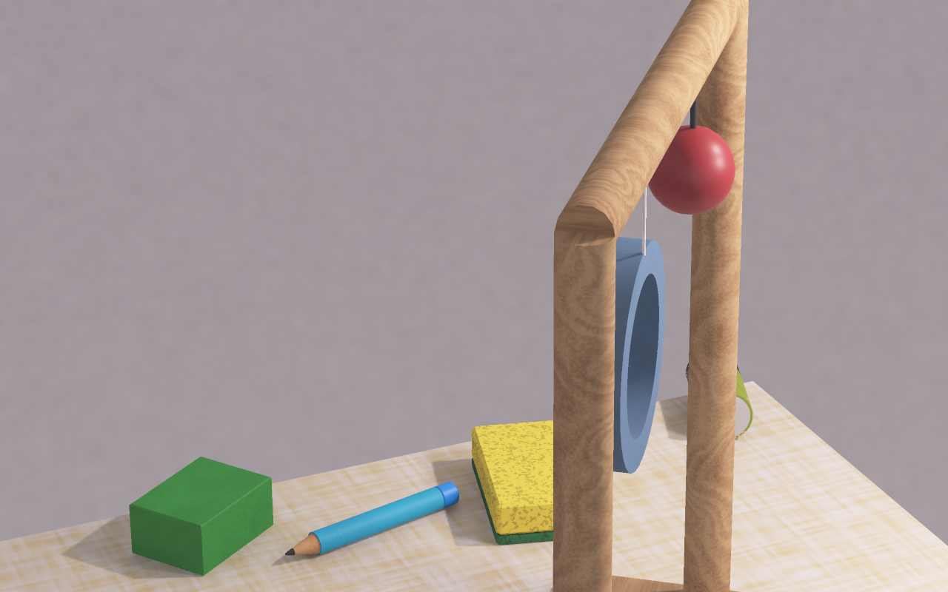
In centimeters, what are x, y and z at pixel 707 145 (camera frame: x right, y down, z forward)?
(11.0, -7.1, 138.4)

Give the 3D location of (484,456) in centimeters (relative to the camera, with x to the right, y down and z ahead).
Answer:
(0.6, 9.3, 170.2)

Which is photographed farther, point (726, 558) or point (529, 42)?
point (529, 42)

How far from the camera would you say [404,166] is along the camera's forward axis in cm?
464.8

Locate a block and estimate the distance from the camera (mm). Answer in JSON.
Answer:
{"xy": [201, 515], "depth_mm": 1629}

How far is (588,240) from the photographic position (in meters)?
1.171

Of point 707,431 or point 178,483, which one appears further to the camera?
point 178,483

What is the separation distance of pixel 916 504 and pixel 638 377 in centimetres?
233.0

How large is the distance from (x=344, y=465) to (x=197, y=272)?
0.643 m

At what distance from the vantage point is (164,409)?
12.761ft

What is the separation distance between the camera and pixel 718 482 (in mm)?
1536

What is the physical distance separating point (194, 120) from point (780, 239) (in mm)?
1047

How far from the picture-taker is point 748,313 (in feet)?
13.592

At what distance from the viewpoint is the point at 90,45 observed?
516.5cm

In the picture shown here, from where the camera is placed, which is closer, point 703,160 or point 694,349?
point 703,160

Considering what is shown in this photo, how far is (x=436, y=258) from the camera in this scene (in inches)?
170.21

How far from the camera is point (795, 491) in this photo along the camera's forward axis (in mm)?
1714

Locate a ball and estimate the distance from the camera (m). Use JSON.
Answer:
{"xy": [694, 172], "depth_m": 1.380}

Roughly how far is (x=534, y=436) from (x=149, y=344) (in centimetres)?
239.6
